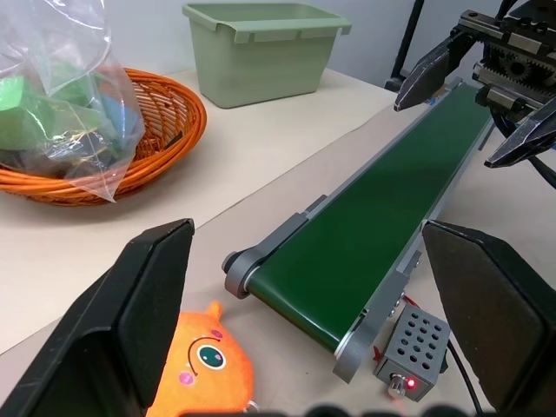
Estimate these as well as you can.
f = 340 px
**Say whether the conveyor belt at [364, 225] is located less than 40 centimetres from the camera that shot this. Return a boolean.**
True

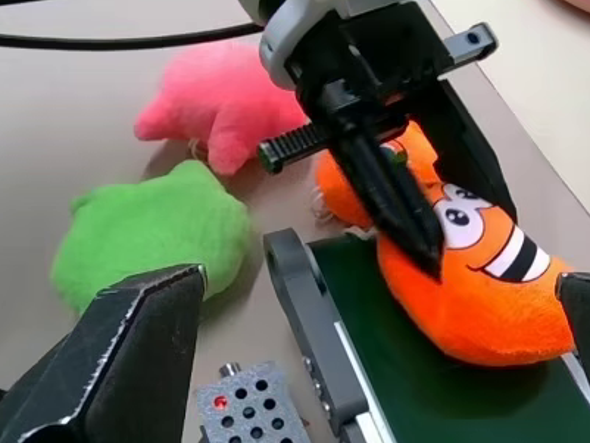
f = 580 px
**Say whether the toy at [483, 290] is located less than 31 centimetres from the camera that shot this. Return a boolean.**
True

